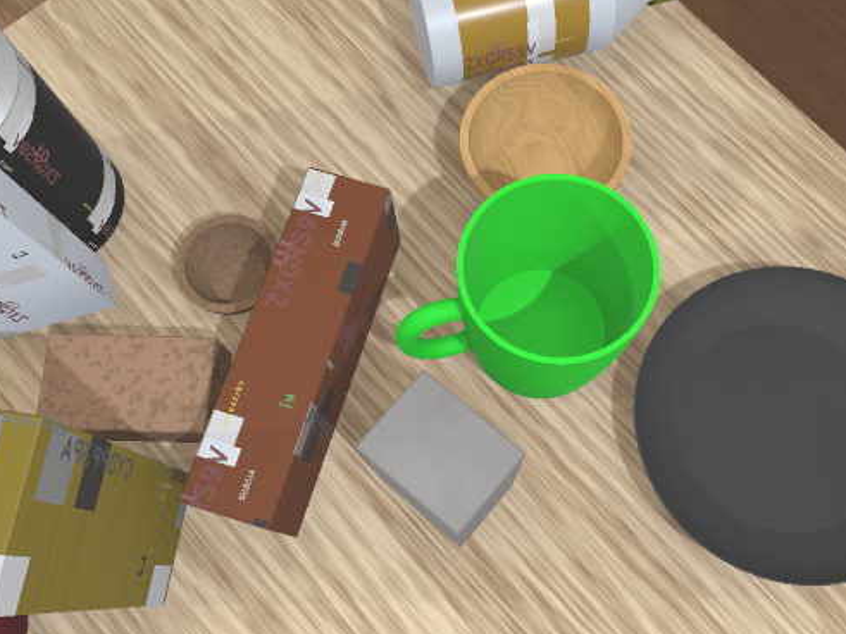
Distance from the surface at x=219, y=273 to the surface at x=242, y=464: 12 centimeters
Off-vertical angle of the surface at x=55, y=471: 0°
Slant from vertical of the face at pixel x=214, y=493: 90°
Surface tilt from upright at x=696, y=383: 90°
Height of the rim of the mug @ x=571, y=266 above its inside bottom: 8 centimeters
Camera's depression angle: 71°
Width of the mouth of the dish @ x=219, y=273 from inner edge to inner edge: 4 centimeters
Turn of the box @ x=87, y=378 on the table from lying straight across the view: 2°
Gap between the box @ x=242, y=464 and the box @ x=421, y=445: 3 centimeters
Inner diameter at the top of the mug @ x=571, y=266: 8 centimeters
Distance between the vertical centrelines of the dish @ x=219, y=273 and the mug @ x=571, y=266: 16 centimeters
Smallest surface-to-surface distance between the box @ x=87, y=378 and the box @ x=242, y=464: 1 centimeter
